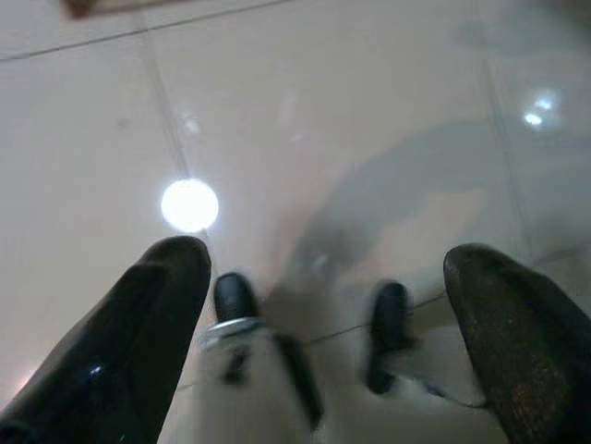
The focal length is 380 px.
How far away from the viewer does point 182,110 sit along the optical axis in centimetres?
60.6

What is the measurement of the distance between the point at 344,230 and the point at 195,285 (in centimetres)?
56.0

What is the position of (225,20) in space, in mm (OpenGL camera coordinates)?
(-118, 325, -608)

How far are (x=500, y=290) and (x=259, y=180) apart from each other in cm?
56.3

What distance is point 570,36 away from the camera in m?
0.830

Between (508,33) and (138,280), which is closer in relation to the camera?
(138,280)

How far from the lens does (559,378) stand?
61 mm

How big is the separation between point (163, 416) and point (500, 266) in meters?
0.077

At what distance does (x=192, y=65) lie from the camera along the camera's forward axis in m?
0.604

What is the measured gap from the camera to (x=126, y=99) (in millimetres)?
595

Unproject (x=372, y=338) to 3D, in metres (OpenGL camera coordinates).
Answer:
(0.115, -0.181, -0.584)

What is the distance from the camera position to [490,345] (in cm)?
8.0

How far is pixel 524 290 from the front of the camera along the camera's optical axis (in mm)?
73

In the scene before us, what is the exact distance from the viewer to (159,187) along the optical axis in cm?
60.4

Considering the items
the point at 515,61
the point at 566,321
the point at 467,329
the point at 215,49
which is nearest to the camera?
the point at 566,321

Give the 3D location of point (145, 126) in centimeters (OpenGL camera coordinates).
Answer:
(-24.5, 15.1, -60.0)

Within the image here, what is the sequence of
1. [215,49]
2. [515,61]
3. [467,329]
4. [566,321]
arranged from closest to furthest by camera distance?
[566,321] < [467,329] < [215,49] < [515,61]

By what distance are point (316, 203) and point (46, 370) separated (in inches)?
23.01

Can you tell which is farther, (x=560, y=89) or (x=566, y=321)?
(x=560, y=89)

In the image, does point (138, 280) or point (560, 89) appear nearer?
point (138, 280)

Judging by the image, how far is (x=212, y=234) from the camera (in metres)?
0.615

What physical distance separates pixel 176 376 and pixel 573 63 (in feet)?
3.440
